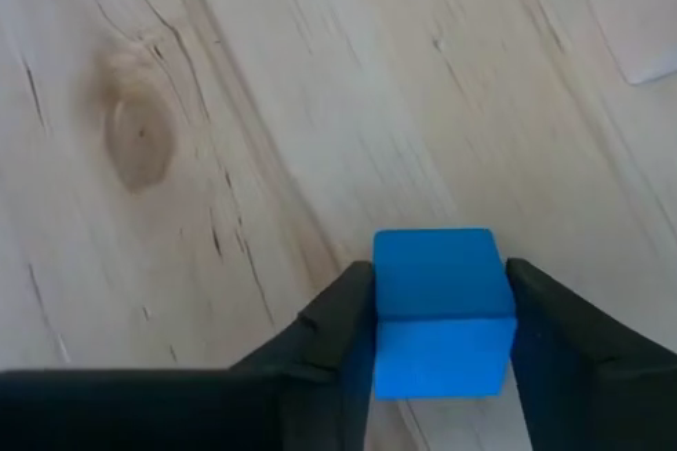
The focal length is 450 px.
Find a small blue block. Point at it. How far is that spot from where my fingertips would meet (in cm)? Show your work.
Where the fingertips would meet: at (442, 285), depth ≈ 11.0 cm
Small blue block: at (436, 309), depth ≈ 9.1 cm
Forward = object depth − fingertip depth = 9.1 − 11.0 = -1.9 cm
Right of the fingertips ≈ -0.3 cm
Down from the fingertips ≈ 0.2 cm
Total distance = √(forward² + right² + down²) = √((-1.9)² + (-0.3)² + 0.2²) = 1.9 cm
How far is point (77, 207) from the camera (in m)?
0.109
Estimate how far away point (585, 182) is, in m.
0.123
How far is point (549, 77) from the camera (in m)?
0.126
